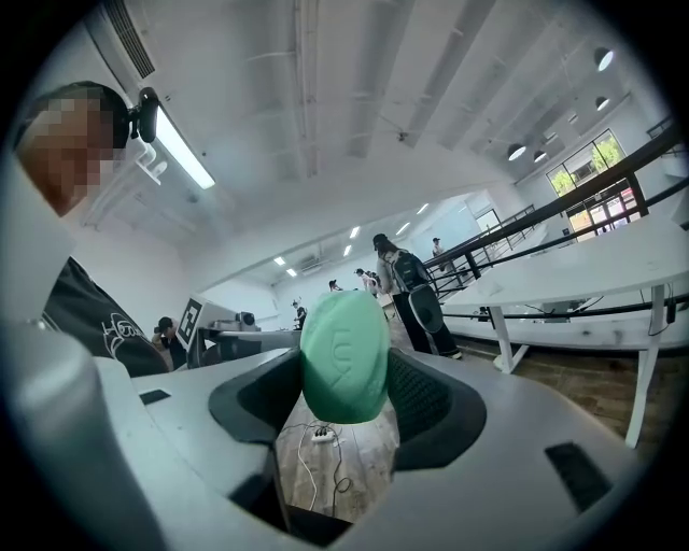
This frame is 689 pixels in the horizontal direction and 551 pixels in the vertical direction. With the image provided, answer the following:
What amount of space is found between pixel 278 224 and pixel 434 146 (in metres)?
4.482

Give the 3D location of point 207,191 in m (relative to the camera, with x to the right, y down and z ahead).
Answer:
(-2.278, -1.387, 2.067)

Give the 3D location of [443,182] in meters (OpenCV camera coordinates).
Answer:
(2.452, -2.281, 3.373)

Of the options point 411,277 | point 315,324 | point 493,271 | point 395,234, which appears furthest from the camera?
point 395,234

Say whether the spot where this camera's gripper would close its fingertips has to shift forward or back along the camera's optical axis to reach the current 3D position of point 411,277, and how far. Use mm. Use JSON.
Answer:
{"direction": "forward", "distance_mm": 1411}

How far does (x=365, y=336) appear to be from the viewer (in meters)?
0.092

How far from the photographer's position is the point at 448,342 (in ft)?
4.501

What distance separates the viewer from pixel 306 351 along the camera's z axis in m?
0.090

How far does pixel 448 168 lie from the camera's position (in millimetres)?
3432

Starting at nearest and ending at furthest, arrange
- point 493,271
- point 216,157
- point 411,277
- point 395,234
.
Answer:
point 493,271
point 411,277
point 216,157
point 395,234

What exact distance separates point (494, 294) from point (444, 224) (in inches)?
253.86

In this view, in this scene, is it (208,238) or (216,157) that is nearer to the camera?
(216,157)

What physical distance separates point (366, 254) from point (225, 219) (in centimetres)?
563.7

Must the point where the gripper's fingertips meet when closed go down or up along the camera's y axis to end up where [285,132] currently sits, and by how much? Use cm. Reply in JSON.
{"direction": "up", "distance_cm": 218.7}

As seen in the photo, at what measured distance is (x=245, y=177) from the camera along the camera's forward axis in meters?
2.322

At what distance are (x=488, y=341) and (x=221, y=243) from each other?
165.60 inches

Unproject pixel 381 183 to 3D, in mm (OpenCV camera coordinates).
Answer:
(786, -1903, 3117)

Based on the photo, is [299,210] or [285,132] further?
[299,210]

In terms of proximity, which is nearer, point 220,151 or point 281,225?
point 220,151

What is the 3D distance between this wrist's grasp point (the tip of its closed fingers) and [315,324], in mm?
28

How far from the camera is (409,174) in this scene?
10.612ft

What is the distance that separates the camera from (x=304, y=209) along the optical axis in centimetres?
285.9

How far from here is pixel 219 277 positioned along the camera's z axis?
257.4cm

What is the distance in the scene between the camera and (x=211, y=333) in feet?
0.492

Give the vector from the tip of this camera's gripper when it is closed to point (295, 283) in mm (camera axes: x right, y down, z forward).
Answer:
(-2099, 355, 6783)

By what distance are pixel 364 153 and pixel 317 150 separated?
1.159 meters

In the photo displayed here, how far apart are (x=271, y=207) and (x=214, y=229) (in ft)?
3.971
